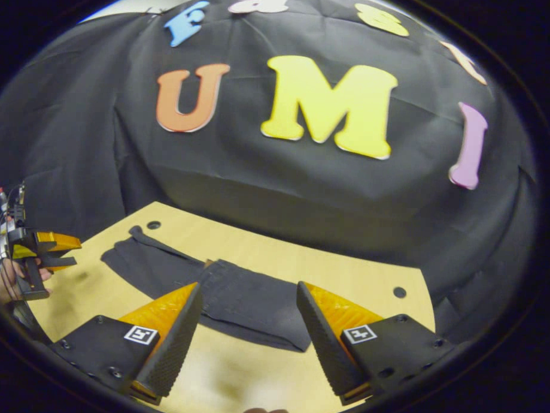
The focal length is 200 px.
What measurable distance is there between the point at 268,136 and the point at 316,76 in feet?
0.83

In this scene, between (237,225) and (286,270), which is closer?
(286,270)

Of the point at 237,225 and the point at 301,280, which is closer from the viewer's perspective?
the point at 301,280

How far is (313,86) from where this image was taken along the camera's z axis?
16.65 inches

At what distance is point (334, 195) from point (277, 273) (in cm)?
29.5

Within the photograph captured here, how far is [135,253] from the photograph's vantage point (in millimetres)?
405

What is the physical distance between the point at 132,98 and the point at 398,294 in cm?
115.4

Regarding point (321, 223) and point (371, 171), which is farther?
point (321, 223)

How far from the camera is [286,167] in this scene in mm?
538

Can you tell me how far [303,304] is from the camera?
0.407ft

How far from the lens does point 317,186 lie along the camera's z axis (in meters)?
0.54

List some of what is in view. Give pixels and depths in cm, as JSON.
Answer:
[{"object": "jeans", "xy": [225, 293], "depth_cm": 34.9}]

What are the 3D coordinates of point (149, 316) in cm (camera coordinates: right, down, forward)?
(-7.0, 7.4, 7.6)

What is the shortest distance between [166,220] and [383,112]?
0.82 metres

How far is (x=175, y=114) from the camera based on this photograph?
510mm

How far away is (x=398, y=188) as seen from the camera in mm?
474

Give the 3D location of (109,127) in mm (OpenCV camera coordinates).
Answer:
(-607, -350, 455)

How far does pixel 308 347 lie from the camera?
0.876 feet
